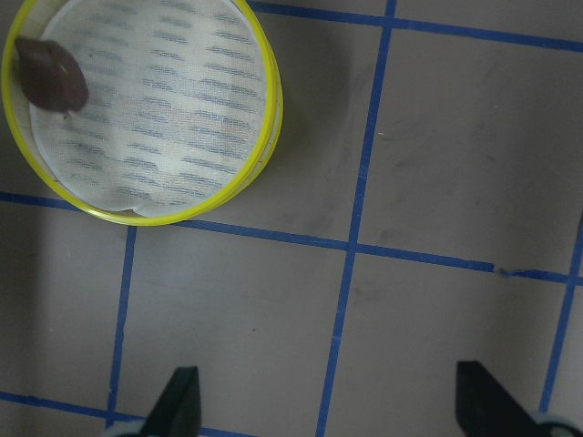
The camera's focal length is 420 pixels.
sensor-to-pixel 388,147 distance (cm) = 44.7
farther item, pixel 169,220 vs pixel 281,316 = pixel 281,316
pixel 133,34 depth estimate (cm) = 36.0
3D dist pixel 133,34 to pixel 151,201 (cm) = 14.4
camera range to pixel 217,385 (cm) = 47.9
